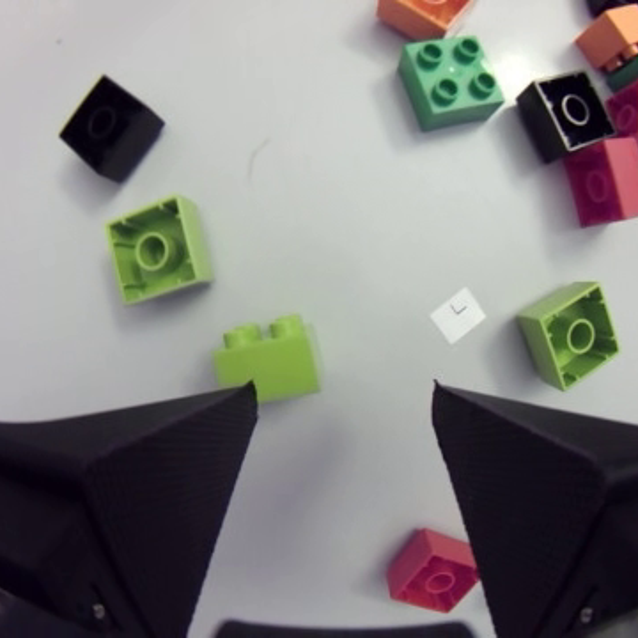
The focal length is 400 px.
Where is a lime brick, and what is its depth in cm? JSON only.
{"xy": [268, 358], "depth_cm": 12.1}
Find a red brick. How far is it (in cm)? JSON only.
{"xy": [433, 569], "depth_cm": 13.7}
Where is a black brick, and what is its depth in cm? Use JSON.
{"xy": [112, 126], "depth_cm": 12.6}
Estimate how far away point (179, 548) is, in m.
0.061
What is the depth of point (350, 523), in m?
0.154
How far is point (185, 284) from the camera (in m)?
0.127
